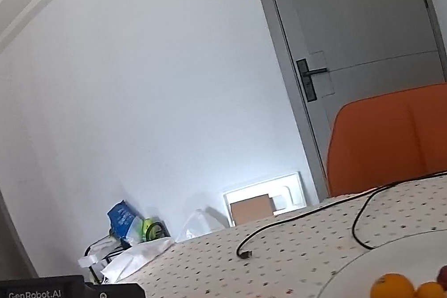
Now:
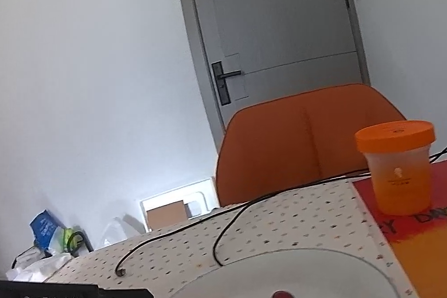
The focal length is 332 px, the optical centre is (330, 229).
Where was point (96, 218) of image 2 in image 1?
[176, 209]
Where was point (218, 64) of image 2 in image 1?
[303, 61]
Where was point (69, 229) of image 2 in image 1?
[147, 220]
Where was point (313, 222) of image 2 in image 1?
[444, 210]
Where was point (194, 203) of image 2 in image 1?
[279, 197]
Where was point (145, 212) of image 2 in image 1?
[229, 204]
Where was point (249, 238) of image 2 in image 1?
[384, 224]
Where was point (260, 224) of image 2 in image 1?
[391, 211]
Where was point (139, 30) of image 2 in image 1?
[219, 27]
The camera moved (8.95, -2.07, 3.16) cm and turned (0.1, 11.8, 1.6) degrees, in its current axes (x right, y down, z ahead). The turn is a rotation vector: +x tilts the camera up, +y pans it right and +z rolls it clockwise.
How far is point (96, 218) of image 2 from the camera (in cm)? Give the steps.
In image 1: (176, 209)
Lens distortion: too large to triangulate
Depth: about 164.9 cm
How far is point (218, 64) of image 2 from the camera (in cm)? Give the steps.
In image 1: (303, 61)
Lens distortion: too large to triangulate
Depth: about 148.4 cm
